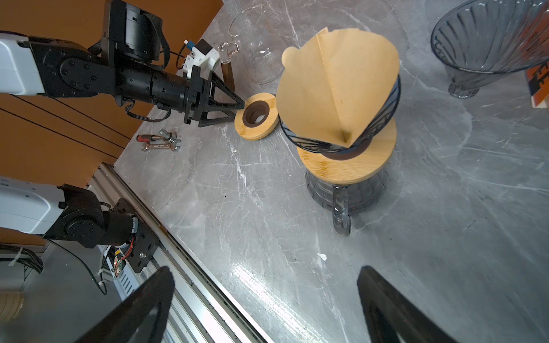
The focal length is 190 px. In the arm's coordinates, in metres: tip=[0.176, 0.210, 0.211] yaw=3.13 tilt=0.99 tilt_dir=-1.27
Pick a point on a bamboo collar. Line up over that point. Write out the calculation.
Bamboo collar: pixel (348, 169)
Going straight down, the gripper lands at: (327, 269)
Gap right in the image ≈ 0.047 m
Gap up in the image ≈ 0.084 m
Image right, in the arm's axes = (cos(yaw), sin(yaw)) = (cos(3.13), sin(3.13)) = (-1.000, 0.012)
Image up, in the arm's axes = (-sin(yaw), cos(yaw)) = (-0.012, -1.000)
Move = gap right × image right + gap up × image up = 0.047 × (-1.000, 0.012) + 0.084 × (-0.012, -1.000) = (-0.048, -0.083) m
Goal = tip + move = (0.176, 0.210) + (-0.048, -0.083) = (0.128, 0.127) m
Distance to move = √((-0.048)² + (-0.083)²) = 0.096 m
Lined up to begin with (within 0.02 m)? 0.096 ≥ 0.02, so no
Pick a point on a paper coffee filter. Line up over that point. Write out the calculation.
Paper coffee filter: pixel (335, 83)
Going straight down, the gripper lands at: (327, 269)
Gap right in the image ≈ 0.050 m
Gap up in the image ≈ 0.148 m
Image right, in the arm's axes = (cos(yaw), sin(yaw)) = (cos(3.13), sin(3.13)) = (-1.000, 0.012)
Image up, in the arm's axes = (-sin(yaw), cos(yaw)) = (-0.012, -1.000)
Move = gap right × image right + gap up × image up = 0.050 × (-1.000, 0.012) + 0.148 × (-0.012, -1.000) = (-0.052, -0.147) m
Goal = tip + move = (0.176, 0.210) + (-0.052, -0.147) = (0.124, 0.063) m
Distance to move = √((-0.052)² + (-0.147)²) = 0.156 m
Lined up to begin with (within 0.02 m)? 0.156 ≥ 0.02, so no
